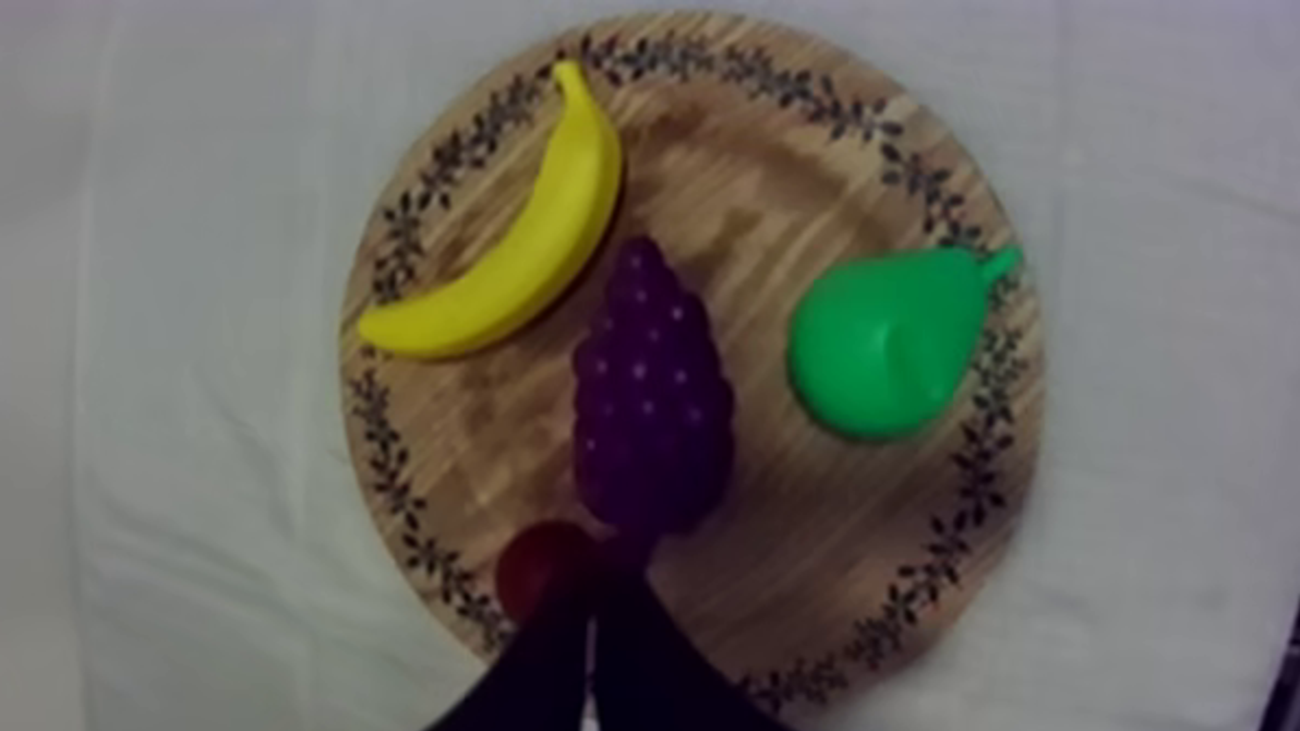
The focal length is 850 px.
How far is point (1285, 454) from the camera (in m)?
0.277
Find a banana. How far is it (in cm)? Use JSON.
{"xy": [435, 326], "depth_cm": 36.5}
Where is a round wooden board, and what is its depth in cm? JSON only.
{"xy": [801, 171], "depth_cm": 33.8}
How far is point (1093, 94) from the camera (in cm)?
29.3
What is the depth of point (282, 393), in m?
0.446
